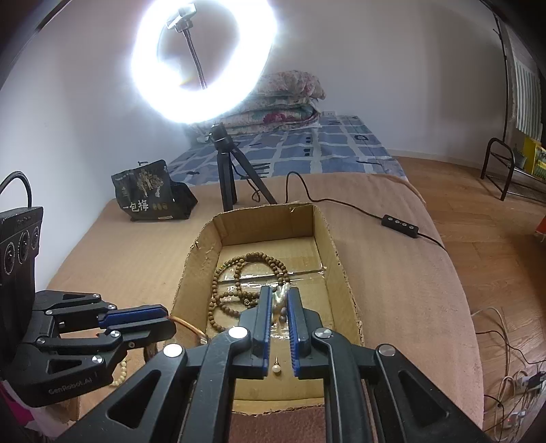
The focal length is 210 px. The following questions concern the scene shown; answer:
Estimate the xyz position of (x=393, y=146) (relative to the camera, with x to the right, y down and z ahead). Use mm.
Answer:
(916, -693, 1316)

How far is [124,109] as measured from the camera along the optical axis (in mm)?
594

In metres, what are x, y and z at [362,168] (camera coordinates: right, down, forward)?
(0.244, -0.190, 0.526)

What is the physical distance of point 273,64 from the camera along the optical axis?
1.08 m

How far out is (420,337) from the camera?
0.590 feet

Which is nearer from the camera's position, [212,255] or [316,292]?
[316,292]

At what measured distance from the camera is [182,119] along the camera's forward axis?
28.3 centimetres

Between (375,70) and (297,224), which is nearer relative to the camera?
(297,224)

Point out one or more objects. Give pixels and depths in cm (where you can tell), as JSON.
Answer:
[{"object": "pale shiny bracelet", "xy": [281, 303]}, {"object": "small pearl stud", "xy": [276, 368], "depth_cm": 18.1}, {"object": "open cardboard box", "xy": [328, 259], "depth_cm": 24.9}, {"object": "black tripod", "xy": [227, 170], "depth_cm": 33.0}, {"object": "long wooden bead necklace", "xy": [239, 286]}, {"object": "black bag", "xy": [150, 194], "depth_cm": 42.9}]

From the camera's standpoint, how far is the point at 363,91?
3.613ft

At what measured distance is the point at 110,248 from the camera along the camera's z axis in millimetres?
413

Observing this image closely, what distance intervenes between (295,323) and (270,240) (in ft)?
0.83

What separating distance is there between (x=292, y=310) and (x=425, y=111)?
5.737 ft

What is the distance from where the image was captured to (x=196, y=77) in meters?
0.24

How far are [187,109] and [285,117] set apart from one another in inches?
31.58

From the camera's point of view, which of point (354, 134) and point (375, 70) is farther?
point (375, 70)

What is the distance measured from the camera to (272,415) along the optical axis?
0.359 feet

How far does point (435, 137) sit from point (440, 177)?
1.334ft
